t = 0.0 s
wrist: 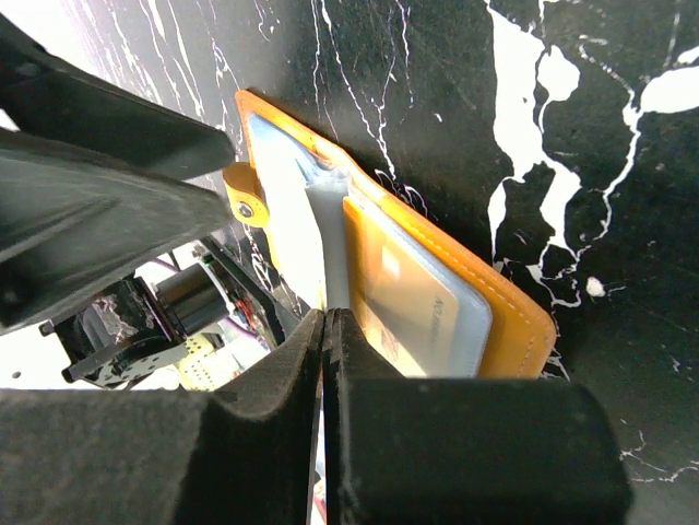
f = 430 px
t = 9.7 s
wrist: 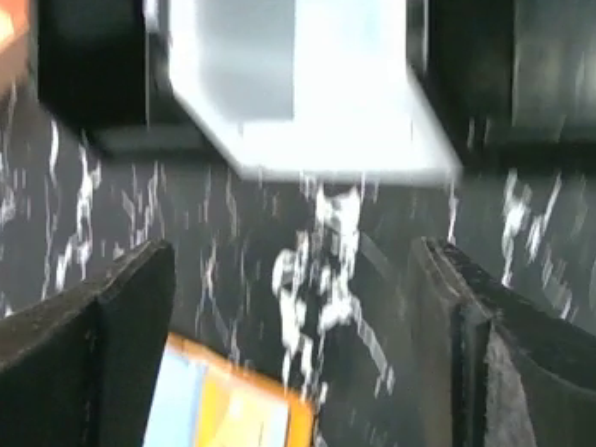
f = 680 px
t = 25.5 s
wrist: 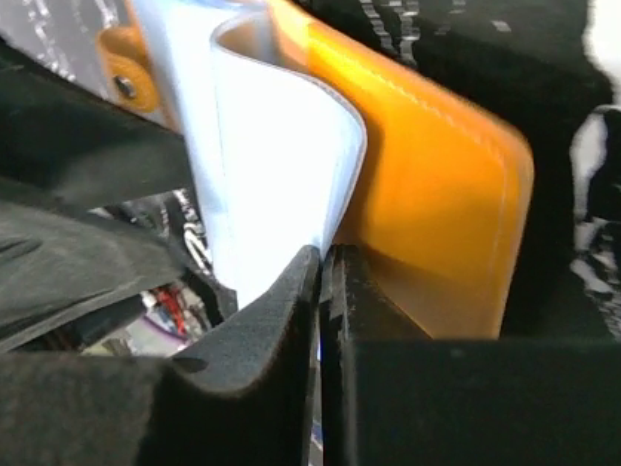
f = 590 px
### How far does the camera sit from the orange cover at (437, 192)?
11.3 cm

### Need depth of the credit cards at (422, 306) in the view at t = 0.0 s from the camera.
12.6 cm

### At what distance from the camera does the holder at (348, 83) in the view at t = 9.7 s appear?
33.1 cm

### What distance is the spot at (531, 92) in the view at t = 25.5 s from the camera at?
9.6 cm

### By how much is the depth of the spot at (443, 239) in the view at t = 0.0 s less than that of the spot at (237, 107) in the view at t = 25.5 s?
3.4 cm

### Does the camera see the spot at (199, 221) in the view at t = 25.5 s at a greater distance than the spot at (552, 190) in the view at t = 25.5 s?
yes

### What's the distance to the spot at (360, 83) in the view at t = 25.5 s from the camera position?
11.6 cm

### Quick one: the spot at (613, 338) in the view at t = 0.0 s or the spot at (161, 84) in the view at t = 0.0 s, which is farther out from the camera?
the spot at (161, 84) in the view at t = 0.0 s

